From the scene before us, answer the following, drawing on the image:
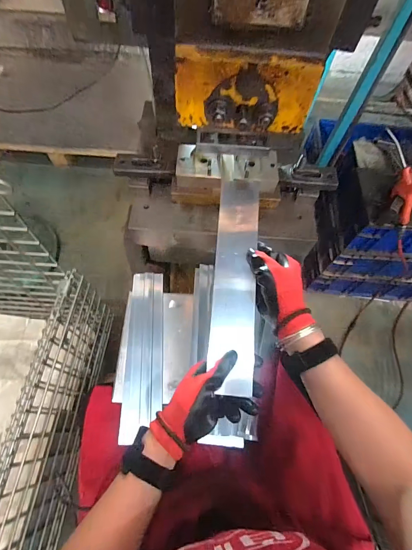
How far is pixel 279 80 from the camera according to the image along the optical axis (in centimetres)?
34.8

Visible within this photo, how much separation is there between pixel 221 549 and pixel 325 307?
1025 mm

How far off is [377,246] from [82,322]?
0.900 meters

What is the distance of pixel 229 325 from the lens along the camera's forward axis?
0.427 m

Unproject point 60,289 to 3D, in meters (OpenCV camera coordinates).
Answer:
(-0.346, 0.033, 0.718)

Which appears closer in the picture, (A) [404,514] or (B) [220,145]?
(A) [404,514]

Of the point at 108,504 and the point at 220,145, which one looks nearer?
the point at 108,504

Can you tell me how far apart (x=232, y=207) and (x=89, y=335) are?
0.613m

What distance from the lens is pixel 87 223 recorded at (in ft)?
4.265

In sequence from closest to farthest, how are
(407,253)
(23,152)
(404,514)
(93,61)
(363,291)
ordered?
(404,514), (407,253), (363,291), (23,152), (93,61)

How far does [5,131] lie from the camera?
52.21 inches

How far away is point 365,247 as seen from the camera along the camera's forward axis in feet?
3.107

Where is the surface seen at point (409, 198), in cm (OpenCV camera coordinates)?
(47.5, -17.9, 70.8)

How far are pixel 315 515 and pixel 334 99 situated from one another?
1.849 m

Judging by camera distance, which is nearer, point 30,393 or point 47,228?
point 30,393

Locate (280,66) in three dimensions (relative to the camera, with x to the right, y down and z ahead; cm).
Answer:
(8.3, -23.3, 33.6)

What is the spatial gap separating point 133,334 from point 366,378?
93.9 centimetres

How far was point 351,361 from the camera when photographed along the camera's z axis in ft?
3.804

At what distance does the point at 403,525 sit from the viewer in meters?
0.287

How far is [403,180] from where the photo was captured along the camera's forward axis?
27.47 inches

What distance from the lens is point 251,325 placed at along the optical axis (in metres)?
0.420

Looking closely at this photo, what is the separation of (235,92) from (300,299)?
269 millimetres

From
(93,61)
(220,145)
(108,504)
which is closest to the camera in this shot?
(108,504)
